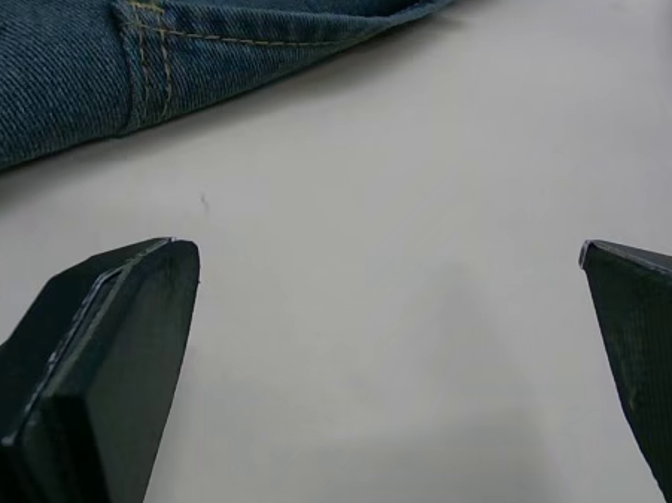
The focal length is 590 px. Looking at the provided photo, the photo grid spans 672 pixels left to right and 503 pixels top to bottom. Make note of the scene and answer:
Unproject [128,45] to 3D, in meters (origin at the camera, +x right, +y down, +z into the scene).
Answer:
(-0.052, -0.052, 0.147)

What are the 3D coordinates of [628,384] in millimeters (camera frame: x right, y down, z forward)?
(43, 20, 85)

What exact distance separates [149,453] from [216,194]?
0.085m

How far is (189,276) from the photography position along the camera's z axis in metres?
0.100

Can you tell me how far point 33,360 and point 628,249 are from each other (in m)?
0.085

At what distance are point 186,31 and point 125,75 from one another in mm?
21

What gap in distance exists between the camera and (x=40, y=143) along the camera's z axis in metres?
0.140

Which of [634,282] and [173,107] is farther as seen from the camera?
[173,107]

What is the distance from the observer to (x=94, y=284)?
73 mm

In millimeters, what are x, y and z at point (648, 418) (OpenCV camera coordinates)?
(43, 23, 78)

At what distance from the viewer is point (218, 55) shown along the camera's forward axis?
16.2cm

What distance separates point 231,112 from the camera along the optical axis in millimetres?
174

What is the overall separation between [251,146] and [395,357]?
73 millimetres

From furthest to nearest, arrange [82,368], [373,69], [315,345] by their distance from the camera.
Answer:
[373,69] → [315,345] → [82,368]

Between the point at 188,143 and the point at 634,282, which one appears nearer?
the point at 634,282

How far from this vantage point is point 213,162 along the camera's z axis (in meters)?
0.160

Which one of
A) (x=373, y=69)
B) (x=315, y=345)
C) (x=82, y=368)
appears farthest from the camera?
(x=373, y=69)

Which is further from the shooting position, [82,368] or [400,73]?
[400,73]

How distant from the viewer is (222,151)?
0.163 m

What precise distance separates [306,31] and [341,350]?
3.88 inches

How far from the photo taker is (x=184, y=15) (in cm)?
15.6

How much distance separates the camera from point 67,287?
0.072 metres
